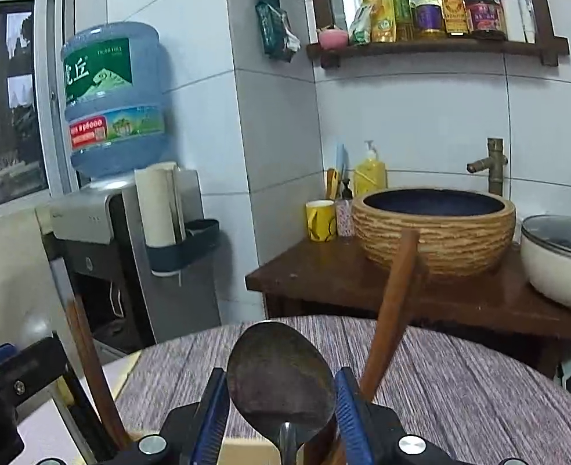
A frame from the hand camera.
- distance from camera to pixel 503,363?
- ~15.9 inches
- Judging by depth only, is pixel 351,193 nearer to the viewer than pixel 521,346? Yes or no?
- no
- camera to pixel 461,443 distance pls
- ~11.5 inches
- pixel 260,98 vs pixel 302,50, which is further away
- pixel 302,50
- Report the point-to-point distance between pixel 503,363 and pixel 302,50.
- ~38.5 inches
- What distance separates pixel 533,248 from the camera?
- ~21.1 inches
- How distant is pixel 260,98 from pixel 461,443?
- ~32.3 inches
